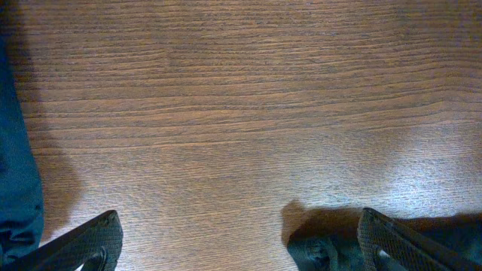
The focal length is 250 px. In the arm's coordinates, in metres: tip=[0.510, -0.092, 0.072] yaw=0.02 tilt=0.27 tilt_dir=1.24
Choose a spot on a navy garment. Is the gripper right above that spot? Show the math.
Navy garment: at (20, 184)
Spot straight below the gripper: (230, 160)
Error right in the picture: about -0.127 m
Error up in the picture: about -0.008 m
Picture right, in the arm's axes = (cos(yaw), sin(yaw)) = (cos(0.02), sin(0.02)) = (1.000, 0.020)
Picture up, in the arm's axes = (-sin(yaw), cos(yaw)) = (-0.020, 1.000)
Move = error right * picture right + error up * picture up = -0.127 * (1.000, 0.020) + (-0.008) * (-0.020, 1.000) = (-0.127, -0.011) m
Goal = tip + move = (0.510, -0.092) + (-0.127, -0.011) = (0.383, -0.103) m
Distance to move = sqrt((-0.127)^2 + (-0.011)^2) = 0.127 m
Lined up (within 0.02 m)? 0.127 >= 0.02, so no
